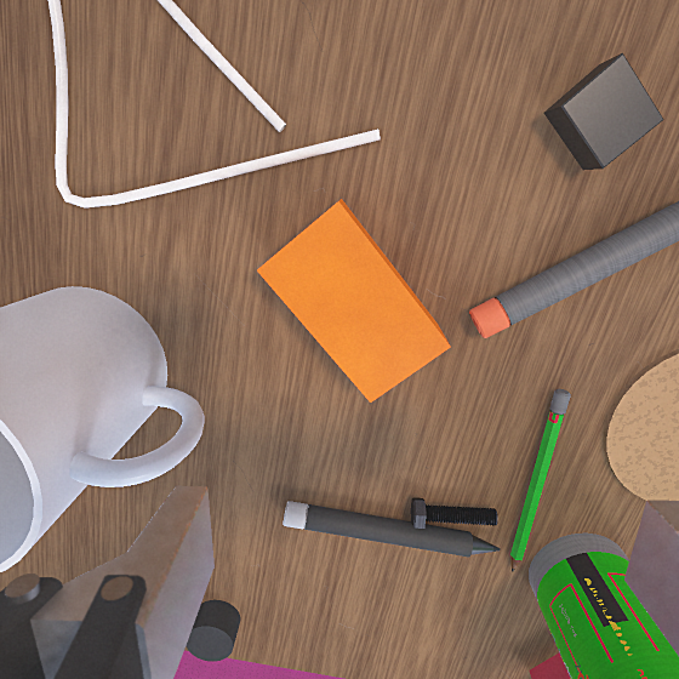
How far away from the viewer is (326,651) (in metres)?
0.32

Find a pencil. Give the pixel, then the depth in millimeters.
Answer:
(540, 474), 255 millimeters

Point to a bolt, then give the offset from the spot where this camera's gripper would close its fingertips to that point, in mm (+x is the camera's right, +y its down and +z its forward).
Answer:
(450, 514), offset (46, 57, 158)

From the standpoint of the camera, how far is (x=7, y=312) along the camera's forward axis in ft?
0.62

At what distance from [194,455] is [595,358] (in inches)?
9.17

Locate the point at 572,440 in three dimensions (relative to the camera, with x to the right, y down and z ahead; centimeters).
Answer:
(13.3, 5.8, 25.6)

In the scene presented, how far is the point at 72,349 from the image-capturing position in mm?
186

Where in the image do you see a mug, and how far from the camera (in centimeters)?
(76, 406), 17.4 centimeters

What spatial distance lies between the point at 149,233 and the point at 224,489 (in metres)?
0.16

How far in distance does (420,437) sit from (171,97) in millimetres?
215

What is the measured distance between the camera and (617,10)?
0.19m

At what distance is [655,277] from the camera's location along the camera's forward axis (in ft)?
0.74

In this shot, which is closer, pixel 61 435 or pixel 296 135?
pixel 61 435

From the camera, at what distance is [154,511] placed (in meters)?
0.28

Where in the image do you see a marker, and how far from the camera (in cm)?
[578, 272], 21.0 cm

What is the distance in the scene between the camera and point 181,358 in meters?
0.25

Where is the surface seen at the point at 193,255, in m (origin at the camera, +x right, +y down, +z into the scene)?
(-0.075, -0.043, 0.230)

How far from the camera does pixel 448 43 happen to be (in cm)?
19.6

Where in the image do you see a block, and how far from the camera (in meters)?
(354, 302), 0.198 meters

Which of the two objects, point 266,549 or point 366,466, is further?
point 266,549

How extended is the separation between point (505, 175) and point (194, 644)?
13.21 inches
